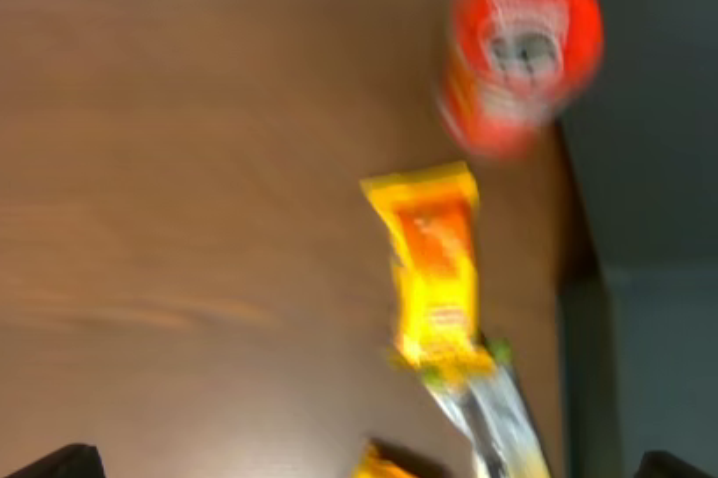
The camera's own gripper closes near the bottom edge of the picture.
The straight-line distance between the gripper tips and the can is 10 inches.
